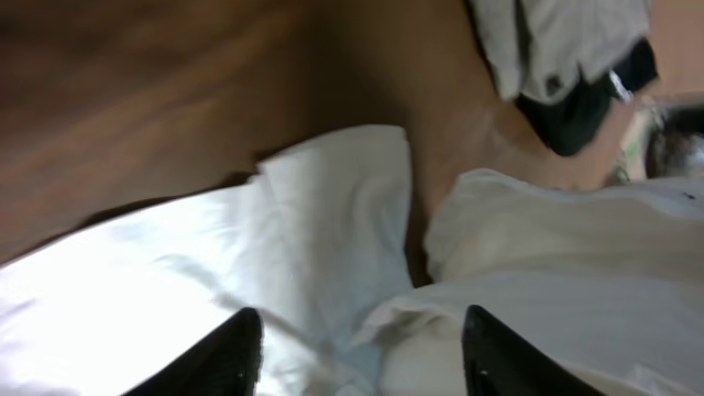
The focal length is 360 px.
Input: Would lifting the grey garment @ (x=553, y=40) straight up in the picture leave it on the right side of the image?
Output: yes
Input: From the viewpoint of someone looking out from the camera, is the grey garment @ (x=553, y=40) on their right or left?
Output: right
